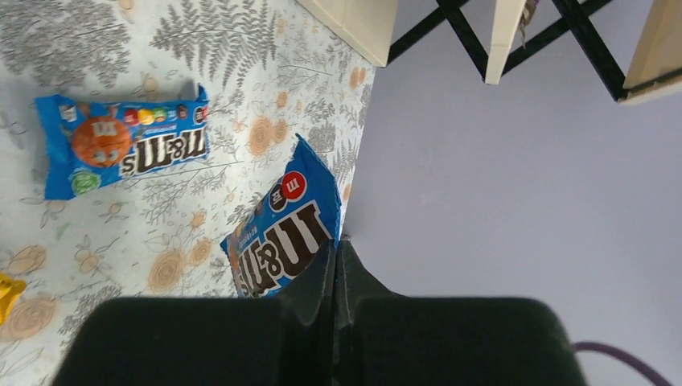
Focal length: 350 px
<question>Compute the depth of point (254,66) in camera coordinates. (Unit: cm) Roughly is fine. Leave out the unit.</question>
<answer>35</answer>
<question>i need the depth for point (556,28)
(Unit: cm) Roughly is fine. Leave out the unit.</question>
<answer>57</answer>
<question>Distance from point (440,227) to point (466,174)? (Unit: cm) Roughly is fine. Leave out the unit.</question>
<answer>13</answer>
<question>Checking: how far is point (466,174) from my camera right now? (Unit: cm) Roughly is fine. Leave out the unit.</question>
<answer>75</answer>
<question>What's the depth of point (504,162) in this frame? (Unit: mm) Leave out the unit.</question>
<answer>714</answer>
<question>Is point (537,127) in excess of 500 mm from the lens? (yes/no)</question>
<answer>yes</answer>
